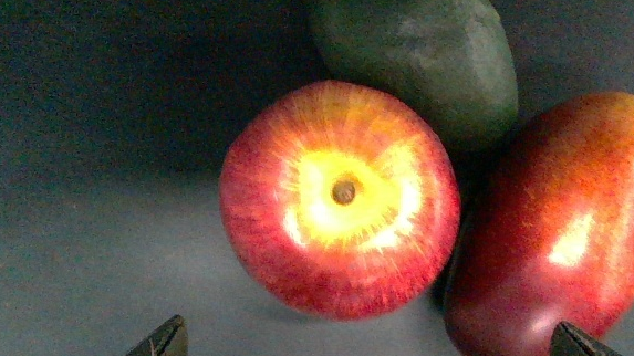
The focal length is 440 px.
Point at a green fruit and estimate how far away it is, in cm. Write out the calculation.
Pixel: (414, 44)
Edge pixels: (323, 58), (511, 58)
Apparent size = 511 − 323 = 188 px
Physical size ≈ 6.4 cm
Depth = focal length × physical size / apparent size = 440 × 6.4 / 188 = 15.0 cm
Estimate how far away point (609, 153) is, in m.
0.14
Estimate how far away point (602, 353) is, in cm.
8.5
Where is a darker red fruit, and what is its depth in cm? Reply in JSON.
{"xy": [560, 232], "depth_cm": 14.2}
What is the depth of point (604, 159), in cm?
14.4
